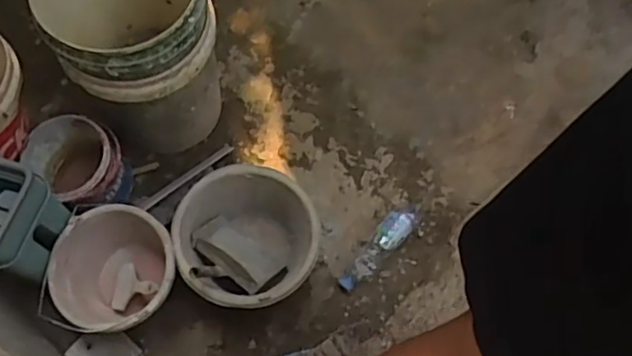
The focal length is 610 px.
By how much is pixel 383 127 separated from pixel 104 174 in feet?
2.362

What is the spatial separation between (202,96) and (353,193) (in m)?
0.448

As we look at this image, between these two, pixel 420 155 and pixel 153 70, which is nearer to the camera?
pixel 153 70

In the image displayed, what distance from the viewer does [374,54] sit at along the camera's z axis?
174.6 cm

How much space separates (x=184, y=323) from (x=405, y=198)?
0.616 m

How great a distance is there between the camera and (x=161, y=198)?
1.425 m

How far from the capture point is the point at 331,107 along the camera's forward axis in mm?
1644

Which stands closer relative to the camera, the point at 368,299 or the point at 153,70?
the point at 153,70

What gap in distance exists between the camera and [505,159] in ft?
5.179

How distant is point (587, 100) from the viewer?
5.555 feet

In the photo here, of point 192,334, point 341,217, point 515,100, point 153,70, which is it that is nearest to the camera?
point 153,70

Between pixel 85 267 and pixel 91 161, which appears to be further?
pixel 91 161

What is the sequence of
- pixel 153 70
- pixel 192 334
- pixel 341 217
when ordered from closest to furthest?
pixel 153 70
pixel 192 334
pixel 341 217

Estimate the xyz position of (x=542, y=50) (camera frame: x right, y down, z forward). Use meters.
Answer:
(0.660, -0.370, 1.771)

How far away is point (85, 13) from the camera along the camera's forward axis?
1.351 metres

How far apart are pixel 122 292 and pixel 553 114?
3.972 feet

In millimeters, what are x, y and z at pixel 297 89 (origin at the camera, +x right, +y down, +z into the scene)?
(-51, -242, 1664)

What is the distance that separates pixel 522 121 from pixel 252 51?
75.9cm

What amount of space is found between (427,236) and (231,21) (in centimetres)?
87.9

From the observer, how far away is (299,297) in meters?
1.397

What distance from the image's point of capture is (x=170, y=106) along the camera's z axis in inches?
51.17

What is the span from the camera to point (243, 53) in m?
1.676

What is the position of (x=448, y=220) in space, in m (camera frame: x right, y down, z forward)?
(0.330, 0.106, 1.522)
